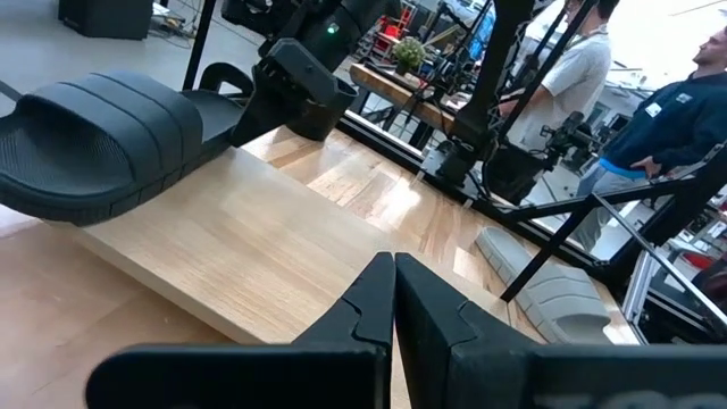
(1) I'd like to know the distance between the black slide at (102, 125) and the light-wood shelf at (261, 250). Reply in plain English.
Solution: Going straight from the black slide at (102, 125) to the light-wood shelf at (261, 250) covers 13.2 centimetres.
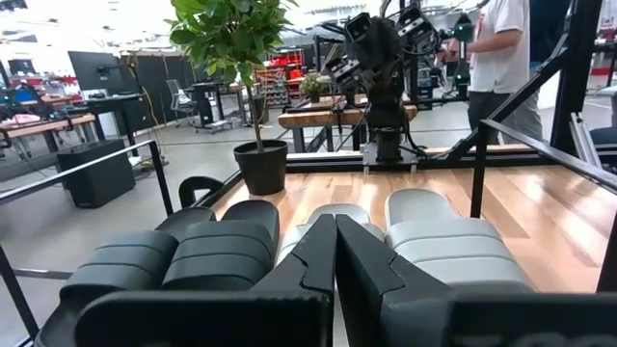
(2) I'd like to know the distance between the point at (119, 173) and the point at (455, 242). Reply in plain English.
Solution: Going straight from the point at (119, 173) to the point at (455, 242) covers 387.9 centimetres.
